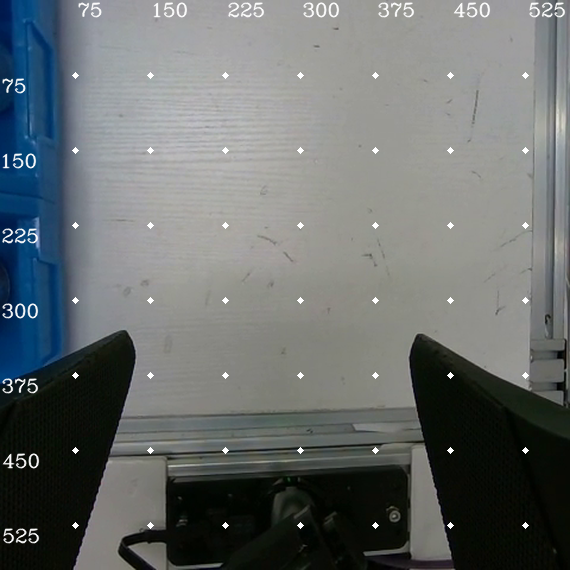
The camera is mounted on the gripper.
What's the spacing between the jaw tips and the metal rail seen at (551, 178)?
39.0 centimeters
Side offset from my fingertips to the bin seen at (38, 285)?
16.3 centimeters to the left
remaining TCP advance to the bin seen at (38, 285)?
11.7 centimeters
